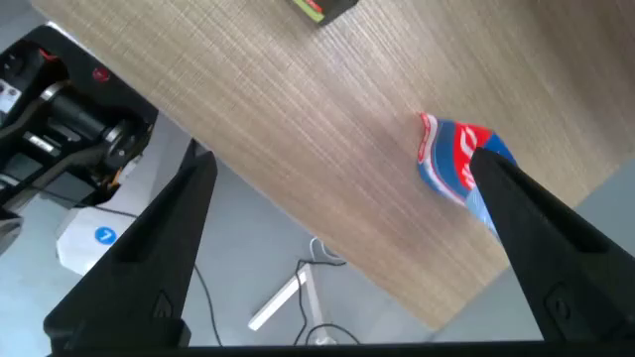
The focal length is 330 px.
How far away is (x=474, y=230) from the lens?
0.368 m

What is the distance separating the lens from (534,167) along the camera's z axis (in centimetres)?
36.1

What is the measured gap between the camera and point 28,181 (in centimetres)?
62.0

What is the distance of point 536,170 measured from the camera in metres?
0.363

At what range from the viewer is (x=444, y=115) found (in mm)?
323

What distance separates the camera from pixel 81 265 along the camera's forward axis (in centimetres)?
84.9

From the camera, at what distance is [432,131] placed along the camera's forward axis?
30.2 cm
